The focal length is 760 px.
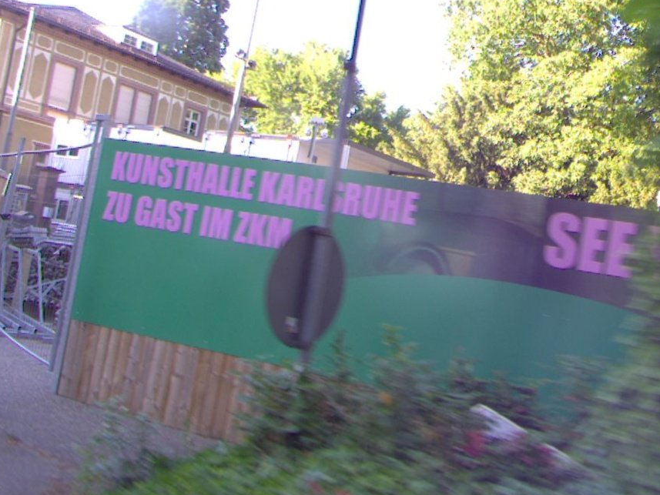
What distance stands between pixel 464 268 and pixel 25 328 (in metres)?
6.60

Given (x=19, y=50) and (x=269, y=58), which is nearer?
(x=19, y=50)

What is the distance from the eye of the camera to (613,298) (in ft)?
15.4

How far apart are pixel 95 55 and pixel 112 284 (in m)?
39.0

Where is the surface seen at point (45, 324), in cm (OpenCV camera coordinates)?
(-343, 92, 1038)

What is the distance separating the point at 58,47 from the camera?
41.4 meters

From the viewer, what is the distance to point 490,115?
36.0 m

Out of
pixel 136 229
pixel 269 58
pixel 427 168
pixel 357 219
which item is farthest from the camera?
pixel 269 58

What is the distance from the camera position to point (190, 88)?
47.4m

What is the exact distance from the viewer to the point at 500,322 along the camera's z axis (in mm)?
5035

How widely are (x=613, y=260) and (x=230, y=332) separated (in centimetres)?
288

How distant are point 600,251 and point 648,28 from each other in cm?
299

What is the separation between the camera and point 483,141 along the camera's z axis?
113 ft

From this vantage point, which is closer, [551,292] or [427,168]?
[551,292]

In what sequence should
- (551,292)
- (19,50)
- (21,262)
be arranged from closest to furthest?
1. (551,292)
2. (21,262)
3. (19,50)

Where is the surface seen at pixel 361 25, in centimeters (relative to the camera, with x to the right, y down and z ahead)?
(17, -108, 385)

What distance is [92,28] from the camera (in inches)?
1647

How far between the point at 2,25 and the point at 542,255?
39.3 m

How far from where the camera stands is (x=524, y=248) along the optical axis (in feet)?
16.4

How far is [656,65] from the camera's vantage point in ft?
6.87

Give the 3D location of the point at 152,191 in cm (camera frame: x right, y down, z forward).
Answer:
(-136, -43, 645)

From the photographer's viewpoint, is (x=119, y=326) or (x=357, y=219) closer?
(x=357, y=219)

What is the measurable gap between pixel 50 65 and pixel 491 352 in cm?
4012
